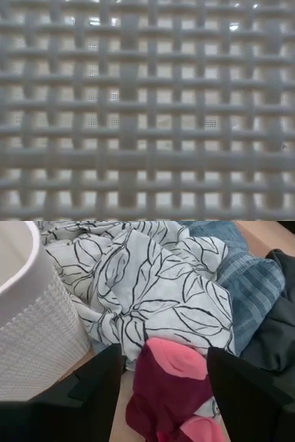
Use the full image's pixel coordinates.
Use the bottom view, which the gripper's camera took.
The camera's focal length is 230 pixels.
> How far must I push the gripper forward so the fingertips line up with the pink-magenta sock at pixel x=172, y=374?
0.062 meters.
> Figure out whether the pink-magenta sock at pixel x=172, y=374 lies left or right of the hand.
Right.
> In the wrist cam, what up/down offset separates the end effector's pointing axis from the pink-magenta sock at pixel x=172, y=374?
0.053 meters down.
